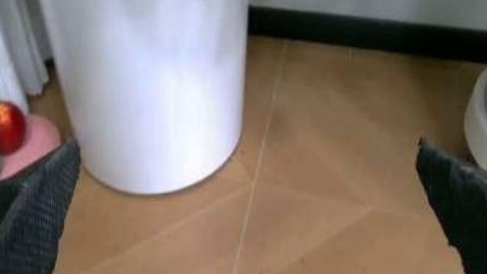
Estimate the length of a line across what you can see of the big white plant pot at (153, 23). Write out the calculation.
True span ≈ 32.4 cm
Edge pixels: (46, 23), (246, 23)
Apparent span = 246 − 46 = 200 px
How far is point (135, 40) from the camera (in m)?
0.561
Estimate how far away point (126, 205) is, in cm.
70.2
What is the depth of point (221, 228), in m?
0.661
